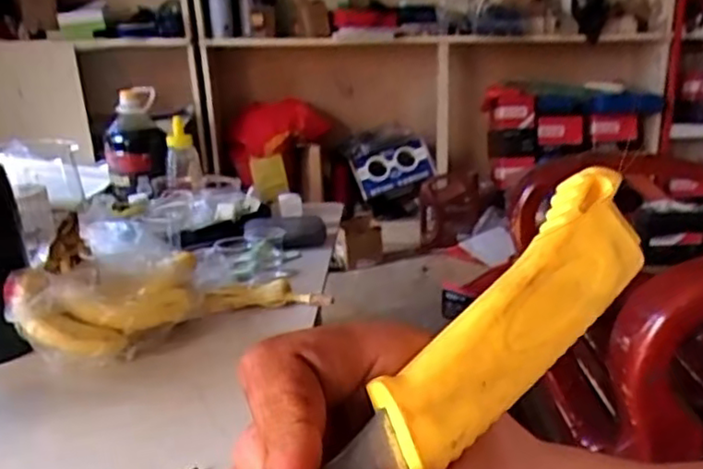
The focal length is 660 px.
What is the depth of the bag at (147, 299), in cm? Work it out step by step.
Opposite edges: (4, 315), (327, 297)
Real size ≈ 42.3 cm
Apparent size = √((327 - 4)² + (315 - 297)²) = 324 px
Distance = focal length · real size / apparent size = 660 · 42.3 / 324 = 86.2 cm
